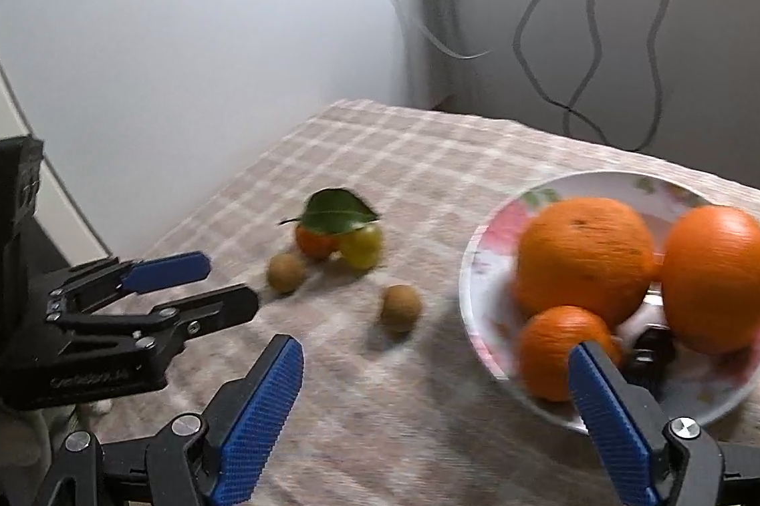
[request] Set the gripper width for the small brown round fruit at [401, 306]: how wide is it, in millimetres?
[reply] The small brown round fruit at [401, 306] has a width of 22 millimetres.
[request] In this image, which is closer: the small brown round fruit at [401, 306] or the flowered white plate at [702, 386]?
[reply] Of the small brown round fruit at [401, 306] and the flowered white plate at [702, 386], the camera is closer to the flowered white plate.
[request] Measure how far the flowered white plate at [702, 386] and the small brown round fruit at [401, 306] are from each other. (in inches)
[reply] distance from the flowered white plate at [702, 386] to the small brown round fruit at [401, 306] is roughly 6.4 inches
